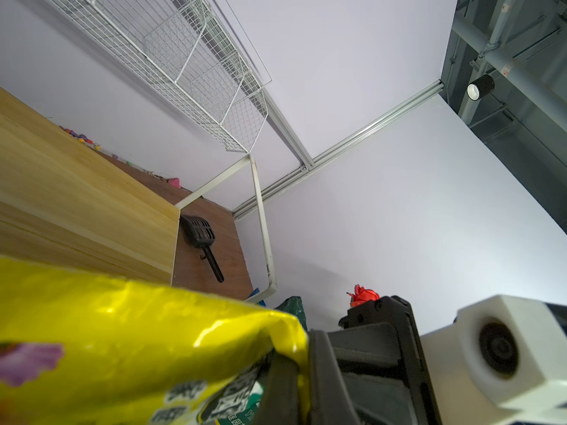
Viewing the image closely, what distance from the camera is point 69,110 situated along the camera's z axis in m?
0.54

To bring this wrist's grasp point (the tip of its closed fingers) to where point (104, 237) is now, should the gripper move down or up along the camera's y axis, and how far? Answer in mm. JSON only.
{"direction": "up", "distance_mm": 24}

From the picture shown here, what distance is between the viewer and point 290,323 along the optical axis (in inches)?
3.14

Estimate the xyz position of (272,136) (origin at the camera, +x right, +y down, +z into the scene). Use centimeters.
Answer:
(-3.3, -24.0, 80.5)

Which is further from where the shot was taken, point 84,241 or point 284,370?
point 84,241

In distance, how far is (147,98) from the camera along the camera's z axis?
0.58 meters

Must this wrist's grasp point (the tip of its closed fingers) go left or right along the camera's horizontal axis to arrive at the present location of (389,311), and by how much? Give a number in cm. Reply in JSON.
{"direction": "right", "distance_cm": 5.8}

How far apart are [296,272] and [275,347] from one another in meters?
0.84

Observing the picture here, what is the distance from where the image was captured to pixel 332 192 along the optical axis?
3.022 feet

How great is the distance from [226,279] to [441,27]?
0.97 meters

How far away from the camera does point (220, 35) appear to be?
0.50 m

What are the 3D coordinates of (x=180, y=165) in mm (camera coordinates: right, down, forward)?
(-323, -139, 777)

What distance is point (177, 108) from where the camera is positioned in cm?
62.5

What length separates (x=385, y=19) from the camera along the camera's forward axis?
59.0cm

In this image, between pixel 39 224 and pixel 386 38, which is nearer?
pixel 39 224

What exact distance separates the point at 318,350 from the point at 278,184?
940 millimetres

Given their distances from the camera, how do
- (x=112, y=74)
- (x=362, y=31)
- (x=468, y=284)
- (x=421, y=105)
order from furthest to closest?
(x=421, y=105) > (x=468, y=284) > (x=362, y=31) > (x=112, y=74)

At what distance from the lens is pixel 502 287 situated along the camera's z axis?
0.66m

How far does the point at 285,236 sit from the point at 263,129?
391 millimetres

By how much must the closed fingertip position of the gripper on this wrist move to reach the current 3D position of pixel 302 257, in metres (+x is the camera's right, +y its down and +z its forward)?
(0.071, 0.111, 0.811)

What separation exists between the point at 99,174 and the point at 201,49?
37.1cm

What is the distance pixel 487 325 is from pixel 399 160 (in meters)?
0.88

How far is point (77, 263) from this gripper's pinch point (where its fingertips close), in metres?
0.24

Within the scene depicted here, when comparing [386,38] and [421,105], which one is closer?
[386,38]

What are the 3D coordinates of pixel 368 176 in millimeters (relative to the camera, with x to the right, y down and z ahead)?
(324, -126, 886)

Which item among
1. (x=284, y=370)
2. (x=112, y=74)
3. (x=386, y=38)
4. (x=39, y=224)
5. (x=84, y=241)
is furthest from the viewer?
(x=386, y=38)

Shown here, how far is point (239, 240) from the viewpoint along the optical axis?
978 mm
